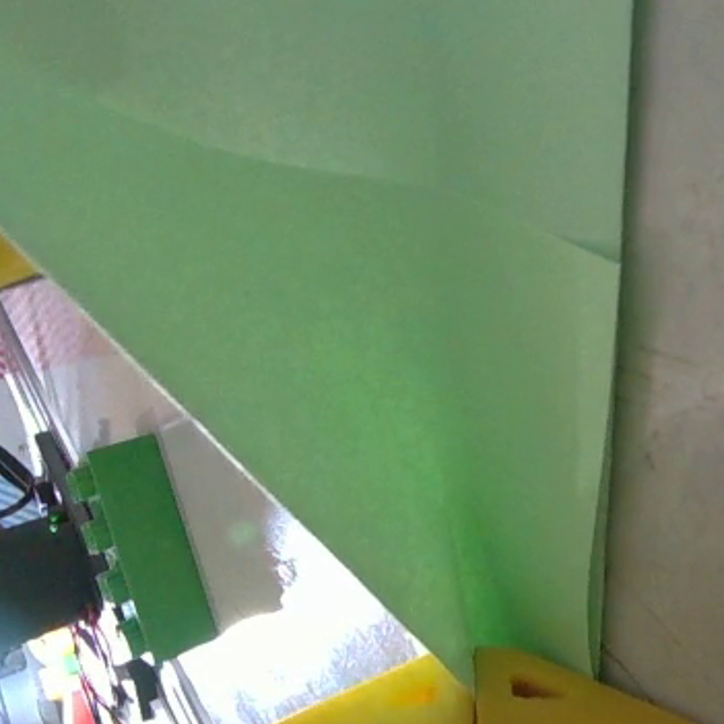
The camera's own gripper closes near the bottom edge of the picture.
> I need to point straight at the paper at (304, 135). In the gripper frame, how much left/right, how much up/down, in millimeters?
left: 16 mm; up: 61 mm
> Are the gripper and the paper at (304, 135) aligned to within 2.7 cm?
no
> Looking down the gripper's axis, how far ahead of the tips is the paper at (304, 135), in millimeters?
roughly 9 mm
